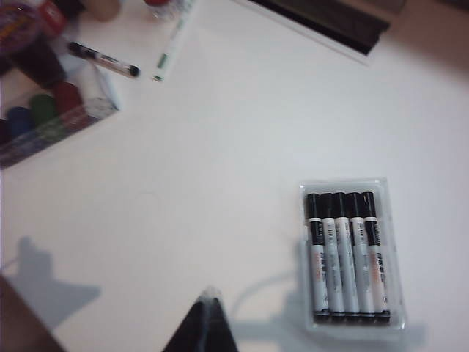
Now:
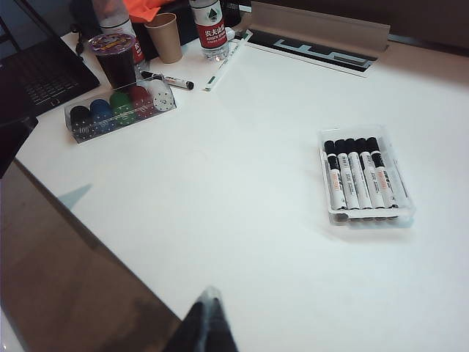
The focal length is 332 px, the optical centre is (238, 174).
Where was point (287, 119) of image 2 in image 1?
[262, 141]
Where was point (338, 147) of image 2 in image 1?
[324, 207]
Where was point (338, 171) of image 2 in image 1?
[322, 248]
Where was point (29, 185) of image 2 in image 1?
out of view
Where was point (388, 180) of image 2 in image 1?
[381, 268]
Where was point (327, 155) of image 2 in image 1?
[309, 218]
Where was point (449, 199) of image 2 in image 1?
[452, 294]
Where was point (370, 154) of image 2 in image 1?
[363, 221]
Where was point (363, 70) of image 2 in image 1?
[367, 50]
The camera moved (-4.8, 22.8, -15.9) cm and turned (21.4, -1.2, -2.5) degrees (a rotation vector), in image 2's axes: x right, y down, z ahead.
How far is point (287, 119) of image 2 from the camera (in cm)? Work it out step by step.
Same point in image 1: (262, 141)
Lens distortion: small
Without the rotation = (262, 141) rotated by (-21.4, 1.2, 2.5) degrees = (269, 269)
Disparity in y = 269 - 119 = 150 px
Pixels from centre = 269 - 174 = 95 px
Depth = (focal length * move down - pixels from centre * move ahead) / disparity = (332 * 22.8 - 95 * (-15.9)) / 150 = (7569.6 - (-1510.5)) / 150 = 9080.1 / 150 = 60.5 cm
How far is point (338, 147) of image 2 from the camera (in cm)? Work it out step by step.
Same point in image 1: (324, 207)
Lens distortion: small
Without the rotation = (324, 207) rotated by (-21.4, 1.2, 2.5) degrees = (338, 349)
Disparity in y = 349 - 147 = 202 px
Pixels from centre = 349 - 174 = 175 px
Depth = (focal length * move down - pixels from centre * move ahead) / disparity = (332 * 22.8 - 175 * (-15.9)) / 202 = (7569.6 - (-2782.5)) / 202 = 10352.1 / 202 = 51.2 cm
